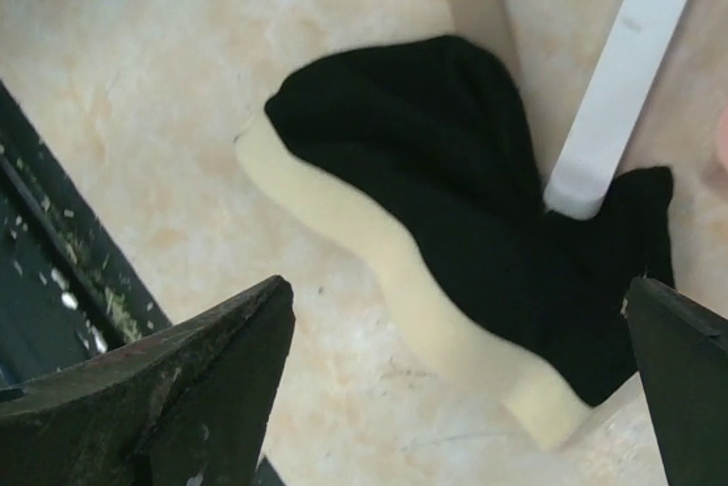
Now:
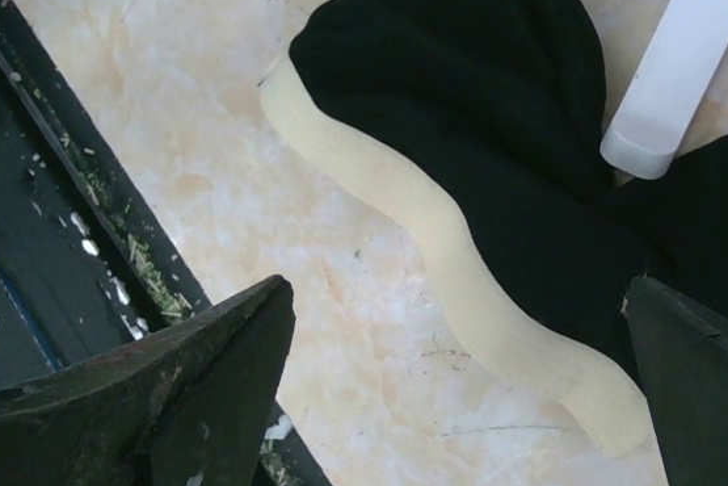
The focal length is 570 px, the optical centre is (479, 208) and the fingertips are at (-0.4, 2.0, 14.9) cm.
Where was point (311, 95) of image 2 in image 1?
[285, 144]
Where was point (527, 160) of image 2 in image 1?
[468, 195]
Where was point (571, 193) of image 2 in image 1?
[505, 221]
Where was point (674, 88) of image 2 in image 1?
[600, 143]
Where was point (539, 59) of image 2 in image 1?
[473, 112]
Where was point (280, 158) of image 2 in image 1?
[250, 210]
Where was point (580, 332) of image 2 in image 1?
[520, 338]
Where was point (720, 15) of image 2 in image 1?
[633, 84]
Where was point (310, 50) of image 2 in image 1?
[283, 108]
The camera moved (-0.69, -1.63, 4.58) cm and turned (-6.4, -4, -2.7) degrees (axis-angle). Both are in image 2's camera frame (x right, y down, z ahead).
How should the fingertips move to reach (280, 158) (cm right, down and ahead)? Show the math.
In image 1: (250, 210)
Lens distortion: small
Corrected for the turn = (250, 210) rotated by (6.4, 4, 2.7) degrees = (295, 137)
Parallax in y = 137 - 158 = -21 px
Pixels from centre = 137 - 208 = -71 px
Depth = (focal length * move down - pixels from centre * move ahead) / parallax = (570 * (-1.63) - (-71) * 4.58) / (-21) = (-929.1 - (-325.18)) / (-21) = -603.92 / (-21) = 28.8 cm
Right of the camera = (x - centre x) * depth / focal length = (280 - 479) * 28.8 / 570 = -10.1 cm
Down from the camera = (y - centre y) * depth / focal length = (158 - 208) * 28.8 / 570 = -2.5 cm
Offset = (right, down, depth) - fingertips = (-10.1, -2.5, 28.8) - (-0.4, 2.0, 14.9) = (-9.7, -4.5, 13.9) cm
Would closing now pinch that exact spot? no
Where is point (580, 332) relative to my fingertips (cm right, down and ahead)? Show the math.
In image 1: (520, 338)
Lens distortion: small
Corrected for the turn = (520, 338) rotated by (6.4, 4, 2.7) degrees = (554, 276)
Parallax in y = 276 - 332 = -56 px
Pixels from centre = 276 - 208 = 68 px
Depth = (focal length * move down - pixels from centre * move ahead) / parallax = (570 * (-1.63) - 68 * 4.58) / (-56) = (-929.1 - 311.44) / (-56) = -1240.54 / (-56) = 22.2 cm
Right of the camera = (x - centre x) * depth / focal length = (580 - 479) * 22.2 / 570 = 3.9 cm
Down from the camera = (y - centre y) * depth / focal length = (332 - 208) * 22.2 / 570 = 4.8 cm
Offset = (right, down, depth) - fingertips = (3.9, 4.8, 22.2) - (-0.4, 2.0, 14.9) = (4.3, 2.8, 7.3) cm
Would closing now pinch that exact spot? no
